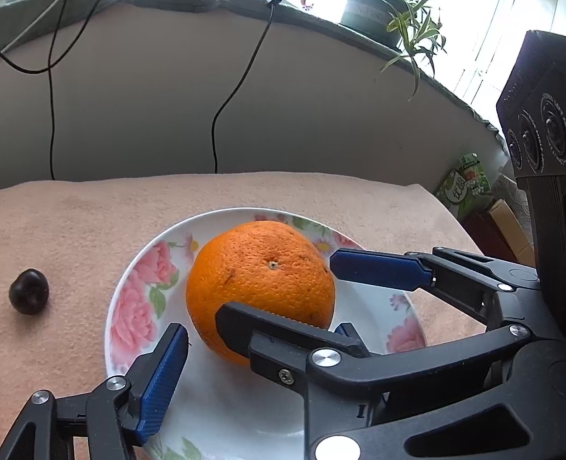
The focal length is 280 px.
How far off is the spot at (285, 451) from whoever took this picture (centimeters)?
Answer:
9.9 cm.
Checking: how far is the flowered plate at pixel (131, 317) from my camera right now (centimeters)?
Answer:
11.1 cm.
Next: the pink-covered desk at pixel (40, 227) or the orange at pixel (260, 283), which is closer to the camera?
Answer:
The orange.
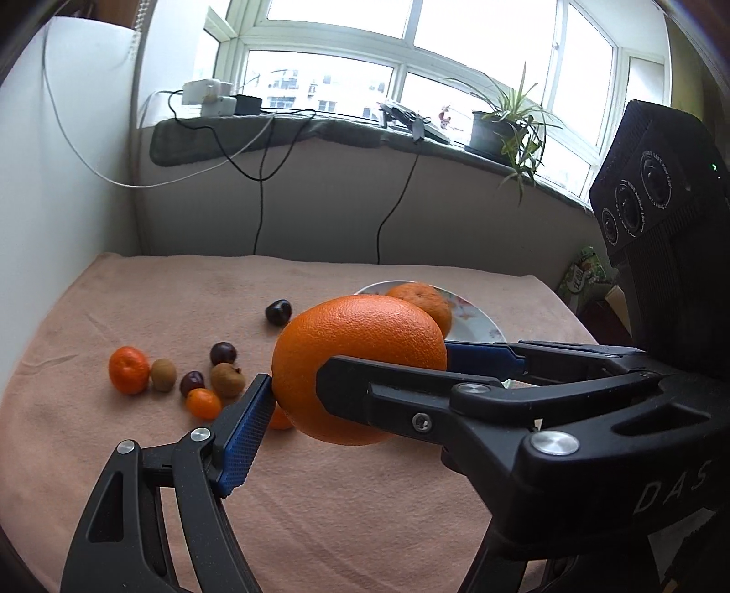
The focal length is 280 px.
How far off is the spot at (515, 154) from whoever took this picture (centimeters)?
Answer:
42.8 cm.
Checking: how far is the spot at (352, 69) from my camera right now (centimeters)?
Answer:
90.9 cm.
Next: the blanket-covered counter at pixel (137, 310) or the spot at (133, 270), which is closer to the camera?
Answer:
The blanket-covered counter at pixel (137, 310).
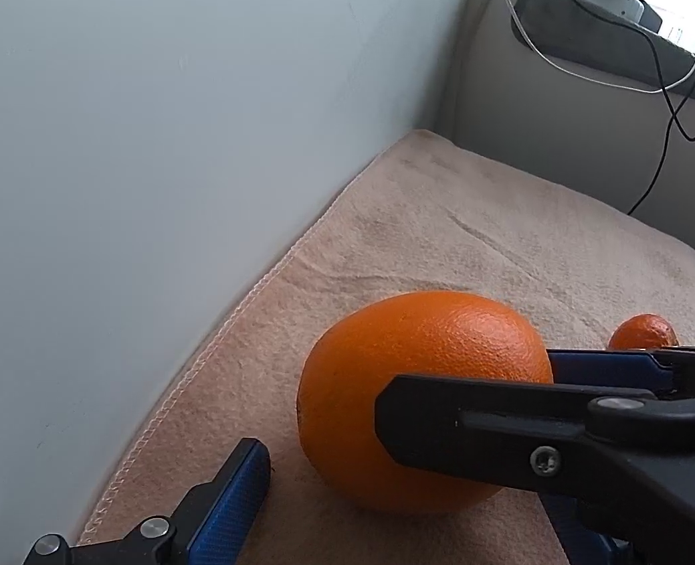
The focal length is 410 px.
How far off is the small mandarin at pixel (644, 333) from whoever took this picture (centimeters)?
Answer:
14.9 cm.
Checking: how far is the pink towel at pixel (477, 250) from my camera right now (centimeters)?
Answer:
22.6 cm.
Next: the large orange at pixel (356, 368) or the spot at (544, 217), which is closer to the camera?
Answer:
The large orange at pixel (356, 368).
